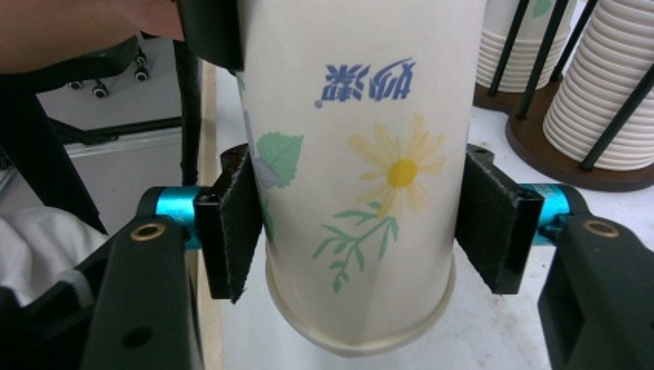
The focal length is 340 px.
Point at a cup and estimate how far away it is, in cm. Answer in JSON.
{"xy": [357, 76], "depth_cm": 6.4}
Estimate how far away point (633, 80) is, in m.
0.19
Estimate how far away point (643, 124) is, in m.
0.20
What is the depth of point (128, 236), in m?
0.07
